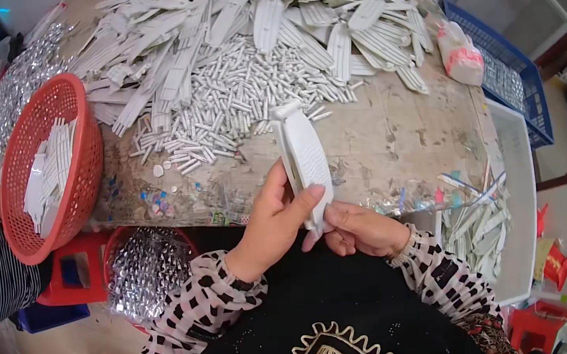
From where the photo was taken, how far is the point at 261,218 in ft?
0.806

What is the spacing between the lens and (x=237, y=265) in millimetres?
249

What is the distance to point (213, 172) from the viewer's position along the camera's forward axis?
40.0 cm

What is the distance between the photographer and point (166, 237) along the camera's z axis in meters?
0.832

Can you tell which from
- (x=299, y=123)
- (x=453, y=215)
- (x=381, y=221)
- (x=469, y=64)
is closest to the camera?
(x=299, y=123)

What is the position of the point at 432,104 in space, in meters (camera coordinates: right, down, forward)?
(0.312, -0.157, 0.424)

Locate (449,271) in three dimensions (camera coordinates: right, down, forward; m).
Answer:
(0.236, 0.135, 0.266)

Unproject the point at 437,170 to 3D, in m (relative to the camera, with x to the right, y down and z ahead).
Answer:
(0.292, -0.014, 0.393)

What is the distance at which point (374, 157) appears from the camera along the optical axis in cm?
39.5

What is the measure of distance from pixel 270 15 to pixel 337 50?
15.4 centimetres

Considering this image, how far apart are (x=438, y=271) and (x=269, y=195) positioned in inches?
10.16

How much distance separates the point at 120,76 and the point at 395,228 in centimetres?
52.0

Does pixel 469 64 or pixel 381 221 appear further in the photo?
pixel 469 64

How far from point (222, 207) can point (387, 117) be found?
336mm

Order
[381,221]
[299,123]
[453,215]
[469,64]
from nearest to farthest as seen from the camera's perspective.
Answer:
[299,123] → [381,221] → [469,64] → [453,215]

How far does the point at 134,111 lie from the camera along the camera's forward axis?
0.377 meters

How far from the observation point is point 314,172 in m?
0.259

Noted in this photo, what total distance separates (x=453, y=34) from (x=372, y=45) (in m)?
0.243

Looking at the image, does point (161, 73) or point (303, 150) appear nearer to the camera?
point (303, 150)

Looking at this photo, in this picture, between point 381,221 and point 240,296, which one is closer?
point 240,296

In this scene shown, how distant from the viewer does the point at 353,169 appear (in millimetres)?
393

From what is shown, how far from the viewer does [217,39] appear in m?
0.405

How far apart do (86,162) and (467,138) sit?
0.743 m
